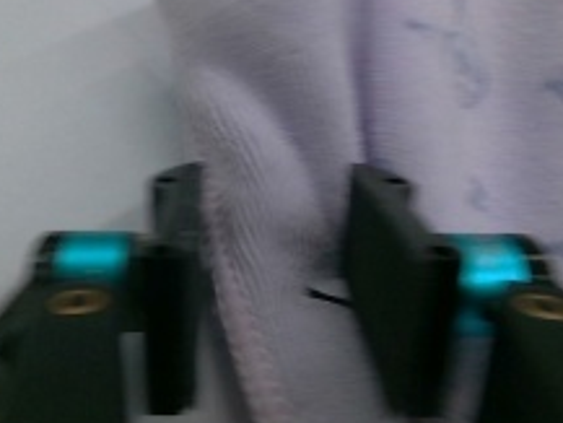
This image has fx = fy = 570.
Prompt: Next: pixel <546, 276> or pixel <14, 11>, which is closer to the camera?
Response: pixel <546, 276>

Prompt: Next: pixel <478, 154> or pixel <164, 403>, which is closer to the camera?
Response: pixel <164, 403>

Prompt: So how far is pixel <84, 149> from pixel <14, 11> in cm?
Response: roughly 4.7 cm

